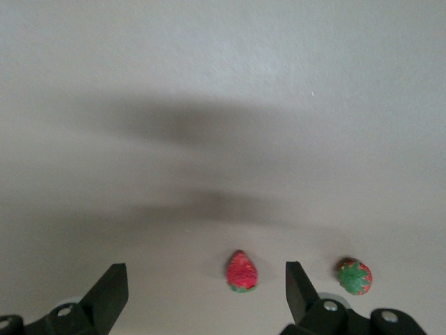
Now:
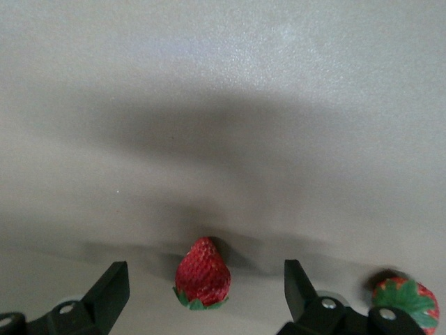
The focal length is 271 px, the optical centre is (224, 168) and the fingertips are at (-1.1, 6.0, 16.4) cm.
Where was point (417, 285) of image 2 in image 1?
[359, 264]
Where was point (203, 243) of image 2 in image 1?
[240, 255]
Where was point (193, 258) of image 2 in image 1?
[237, 265]
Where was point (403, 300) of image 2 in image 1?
[352, 273]
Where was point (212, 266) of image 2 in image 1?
[248, 268]
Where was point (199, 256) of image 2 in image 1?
[240, 263]
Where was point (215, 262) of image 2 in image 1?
[249, 265]
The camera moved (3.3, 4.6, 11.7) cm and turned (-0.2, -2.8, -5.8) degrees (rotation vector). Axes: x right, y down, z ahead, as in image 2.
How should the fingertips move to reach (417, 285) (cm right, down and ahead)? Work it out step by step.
In image 1: (359, 264)
Lens distortion: small
Without the rotation = (359, 264) rotated by (0.2, 2.8, 5.8) degrees = (365, 279)
Parallax in x = 365 − 417 = -52 px
Pixels from centre = 365 − 224 = 141 px
Depth = (focal length × move right − pixels from centre × move ahead) / parallax = (271 × 3.3 − 141 × 11.7) / (-52) = (894.3 − 1649.7) / (-52) = -755.4 / (-52) = 14.5 cm
Right of the camera ≈ 10.5 cm
Down from the camera ≈ 6.3 cm
From the fingertips = (right, down, depth) − fingertips = (10.5, 6.3, 14.5) − (-1.1, 6.0, 16.4) = (11.6, 0.3, -1.9) cm
Between the fingers? no
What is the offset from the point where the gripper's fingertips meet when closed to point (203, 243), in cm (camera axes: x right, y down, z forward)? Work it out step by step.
In image 1: (240, 255)
Lens distortion: small
Without the rotation = (240, 255) rotated by (0.2, 2.8, 5.8) degrees = (244, 256)
Parallax in x = 244 − 203 = 41 px
Pixels from centre = 244 − 224 = 20 px
Depth = (focal length × move right − pixels from centre × move ahead) / parallax = (271 × 3.3 − 20 × 11.7) / 41 = (894.3 − 234) / 41 = 660.3 / 41 = 16.1 cm
Right of the camera = (x − centre x) × depth / focal length = (203 − 224) × 16.1 / 271 = -1.2 cm
Down from the camera = (y − centre y) × depth / focal length = (243 − 168) × 16.1 / 271 = 4.5 cm
From the fingertips = (right, down, depth) − fingertips = (-1.2, 4.5, 16.1) − (-1.1, 6.0, 16.4) = (-0.1, -1.5, -0.3) cm
Between the fingers? maybe
